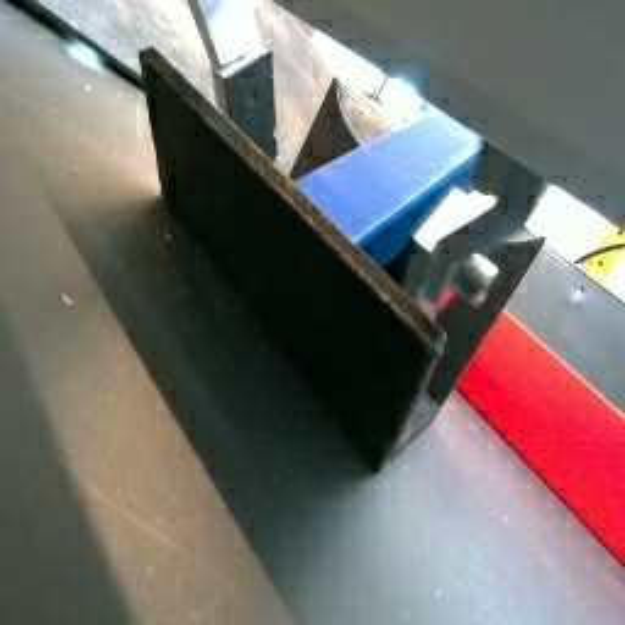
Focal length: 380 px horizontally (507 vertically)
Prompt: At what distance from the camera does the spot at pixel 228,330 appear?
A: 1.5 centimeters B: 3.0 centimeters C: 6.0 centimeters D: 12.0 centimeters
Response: D: 12.0 centimeters

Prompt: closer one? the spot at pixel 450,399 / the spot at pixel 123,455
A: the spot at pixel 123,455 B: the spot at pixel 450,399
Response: A: the spot at pixel 123,455

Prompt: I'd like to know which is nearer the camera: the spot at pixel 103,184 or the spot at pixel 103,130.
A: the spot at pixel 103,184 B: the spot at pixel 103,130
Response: A: the spot at pixel 103,184

